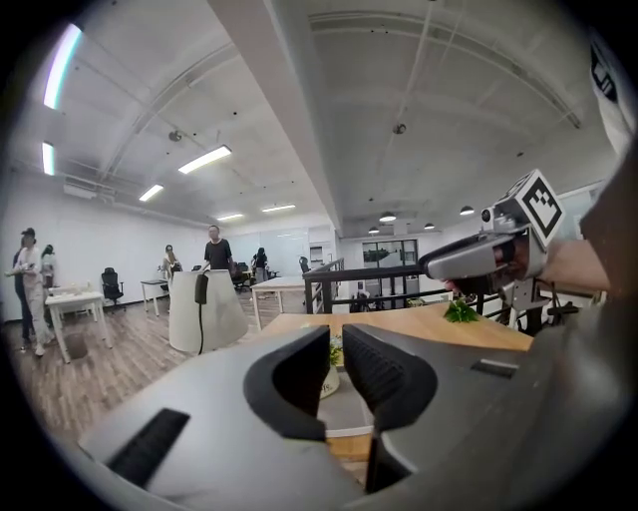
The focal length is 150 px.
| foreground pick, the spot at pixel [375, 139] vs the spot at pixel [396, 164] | The spot at pixel [375, 139] |
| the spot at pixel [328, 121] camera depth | 2.09 metres |
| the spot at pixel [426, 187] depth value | 4.26 metres |
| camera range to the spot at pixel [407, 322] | 0.70 metres |
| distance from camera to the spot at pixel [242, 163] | 3.09 metres |
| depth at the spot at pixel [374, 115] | 1.98 metres |
